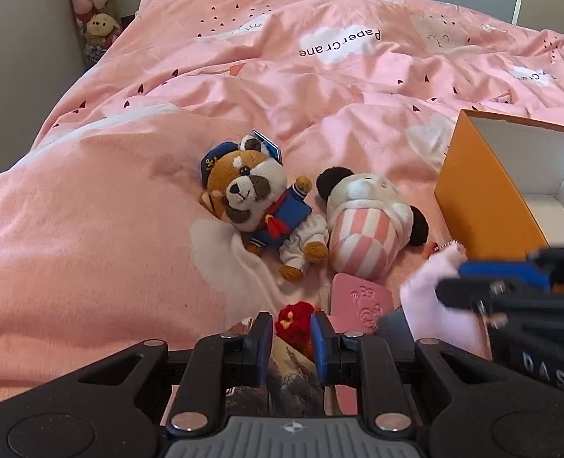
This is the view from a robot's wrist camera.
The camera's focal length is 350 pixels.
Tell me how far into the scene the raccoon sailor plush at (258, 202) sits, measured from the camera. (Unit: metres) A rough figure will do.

0.27 metres

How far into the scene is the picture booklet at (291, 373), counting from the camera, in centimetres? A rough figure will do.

21 centimetres

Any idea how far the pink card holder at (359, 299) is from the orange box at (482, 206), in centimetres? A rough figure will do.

15 centimetres

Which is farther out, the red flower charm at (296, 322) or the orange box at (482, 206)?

the orange box

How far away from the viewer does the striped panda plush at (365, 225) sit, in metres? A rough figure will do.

0.26 metres

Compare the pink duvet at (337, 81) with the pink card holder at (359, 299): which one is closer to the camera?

the pink card holder

